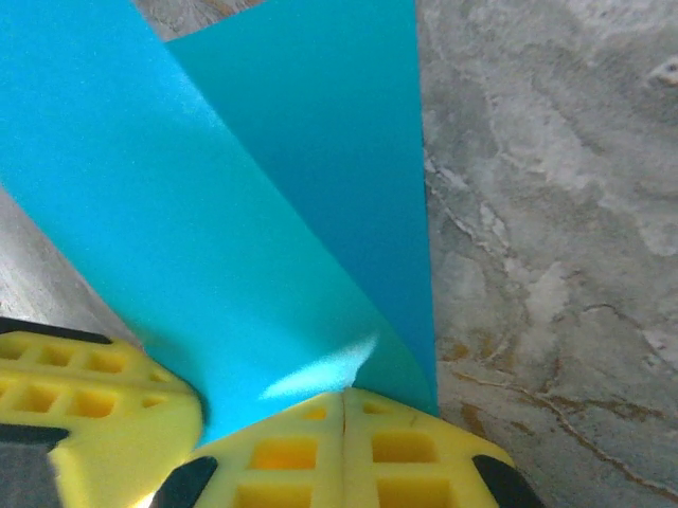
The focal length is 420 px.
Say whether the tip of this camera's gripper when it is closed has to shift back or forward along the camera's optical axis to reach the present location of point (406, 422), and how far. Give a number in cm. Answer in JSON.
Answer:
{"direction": "back", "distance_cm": 1.9}

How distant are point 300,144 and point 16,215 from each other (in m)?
0.167

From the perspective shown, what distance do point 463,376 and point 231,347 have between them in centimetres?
6.3

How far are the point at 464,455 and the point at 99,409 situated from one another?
0.319ft

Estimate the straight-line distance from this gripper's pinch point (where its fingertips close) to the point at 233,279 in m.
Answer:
0.042

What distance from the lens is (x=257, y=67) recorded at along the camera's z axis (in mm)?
85

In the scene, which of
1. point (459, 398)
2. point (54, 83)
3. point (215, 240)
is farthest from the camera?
point (54, 83)

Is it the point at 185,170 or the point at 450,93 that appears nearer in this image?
the point at 450,93

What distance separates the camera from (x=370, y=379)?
0.288 feet

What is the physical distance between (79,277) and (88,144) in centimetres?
5.8

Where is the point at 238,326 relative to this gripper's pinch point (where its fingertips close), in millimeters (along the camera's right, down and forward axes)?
(-27, -17, 14)

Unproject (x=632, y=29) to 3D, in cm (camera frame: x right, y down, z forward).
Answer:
(3.7, -2.9, 5.2)

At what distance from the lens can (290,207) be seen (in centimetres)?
8.9

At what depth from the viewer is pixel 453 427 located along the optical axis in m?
0.072

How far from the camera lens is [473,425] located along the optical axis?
0.078 m

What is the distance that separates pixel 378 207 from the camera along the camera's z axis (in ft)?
0.254

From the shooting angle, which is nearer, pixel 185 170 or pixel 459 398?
pixel 459 398

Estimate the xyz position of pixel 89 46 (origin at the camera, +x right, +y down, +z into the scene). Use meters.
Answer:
(-0.072, -0.060, 0.117)

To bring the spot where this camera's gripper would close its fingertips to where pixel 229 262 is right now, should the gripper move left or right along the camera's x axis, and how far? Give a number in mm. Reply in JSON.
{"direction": "left", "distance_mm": 29}

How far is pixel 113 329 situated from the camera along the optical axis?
0.501 ft

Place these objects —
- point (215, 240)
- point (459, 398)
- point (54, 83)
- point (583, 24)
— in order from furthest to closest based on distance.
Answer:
point (54, 83) → point (215, 240) → point (459, 398) → point (583, 24)

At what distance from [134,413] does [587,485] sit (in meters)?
0.102

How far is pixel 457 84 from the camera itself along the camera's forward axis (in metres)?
0.066

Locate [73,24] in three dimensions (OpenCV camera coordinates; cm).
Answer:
(-7.7, -6.6, 11.8)

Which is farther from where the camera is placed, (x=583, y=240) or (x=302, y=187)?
(x=302, y=187)

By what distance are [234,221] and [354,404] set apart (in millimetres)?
50

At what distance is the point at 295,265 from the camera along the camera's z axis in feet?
0.301
